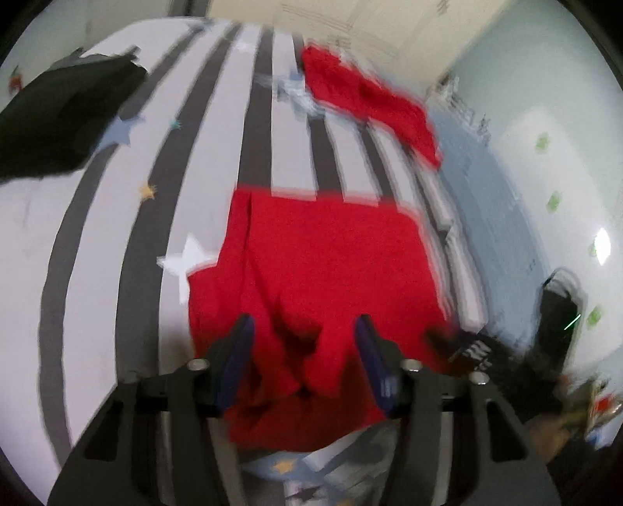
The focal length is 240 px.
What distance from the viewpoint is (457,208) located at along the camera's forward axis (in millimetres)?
447

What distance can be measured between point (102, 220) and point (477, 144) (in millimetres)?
1400

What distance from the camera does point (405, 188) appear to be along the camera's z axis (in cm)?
37.8

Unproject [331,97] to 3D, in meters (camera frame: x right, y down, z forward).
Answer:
(0.051, -0.314, 0.405)

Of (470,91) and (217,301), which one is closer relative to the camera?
(217,301)

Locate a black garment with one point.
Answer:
(58, 113)

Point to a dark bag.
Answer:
[557,311]

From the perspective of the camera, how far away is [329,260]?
0.225 m

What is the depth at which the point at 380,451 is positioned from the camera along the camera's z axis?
0.609 ft

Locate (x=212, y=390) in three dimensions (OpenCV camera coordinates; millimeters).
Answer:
(-31, 45, 64)

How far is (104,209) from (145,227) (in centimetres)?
5.7

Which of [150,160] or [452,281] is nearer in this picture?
[150,160]

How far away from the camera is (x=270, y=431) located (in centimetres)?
15.5

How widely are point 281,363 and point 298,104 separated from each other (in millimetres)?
400

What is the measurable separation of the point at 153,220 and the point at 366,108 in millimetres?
461

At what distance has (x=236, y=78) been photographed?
33.7cm

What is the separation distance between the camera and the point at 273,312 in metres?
0.194

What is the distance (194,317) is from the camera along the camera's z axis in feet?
0.585

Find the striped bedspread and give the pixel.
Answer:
[97, 241]

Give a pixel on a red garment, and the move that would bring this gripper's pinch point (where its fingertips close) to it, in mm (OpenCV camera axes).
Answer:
(323, 264), offset (17, -25, 91)

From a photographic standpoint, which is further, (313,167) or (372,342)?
(313,167)
